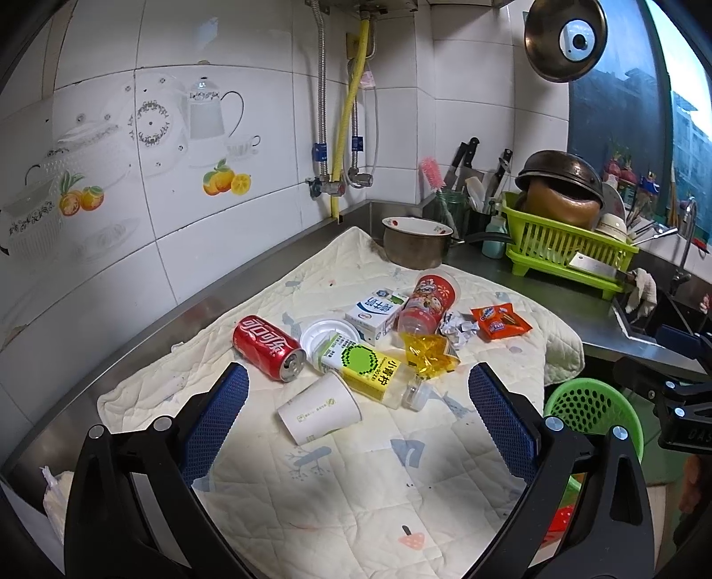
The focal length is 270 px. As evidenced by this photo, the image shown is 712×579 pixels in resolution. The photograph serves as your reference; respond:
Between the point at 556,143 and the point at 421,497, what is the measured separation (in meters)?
1.018

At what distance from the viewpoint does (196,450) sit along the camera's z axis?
64mm

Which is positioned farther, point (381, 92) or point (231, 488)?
point (381, 92)

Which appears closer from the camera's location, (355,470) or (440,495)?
(440,495)

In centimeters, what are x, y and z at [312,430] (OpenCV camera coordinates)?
(-5.2, 16.1, 27.6)

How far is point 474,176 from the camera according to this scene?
851mm

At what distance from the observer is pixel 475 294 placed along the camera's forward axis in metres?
0.570

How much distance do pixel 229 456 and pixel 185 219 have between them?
331mm

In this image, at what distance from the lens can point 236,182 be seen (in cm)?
40.6

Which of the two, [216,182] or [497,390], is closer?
[497,390]

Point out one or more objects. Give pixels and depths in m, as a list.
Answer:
- orange snack packet (500, 321): 0.440 m
- red cola can (267, 341): 0.368 m
- green dish rack (564, 250): 0.556 m
- metal saucepan (415, 243): 0.639 m
- yellow-green label (362, 370): 0.343 m
- milk carton (373, 314): 0.450 m

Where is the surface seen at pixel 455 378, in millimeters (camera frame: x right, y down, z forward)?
(145, 136, 380)

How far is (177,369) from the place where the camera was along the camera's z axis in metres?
0.316

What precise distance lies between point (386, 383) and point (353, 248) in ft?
1.511

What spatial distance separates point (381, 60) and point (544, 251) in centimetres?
69.4

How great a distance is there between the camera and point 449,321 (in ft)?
1.438

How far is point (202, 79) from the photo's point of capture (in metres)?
0.271

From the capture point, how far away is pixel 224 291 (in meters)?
0.415
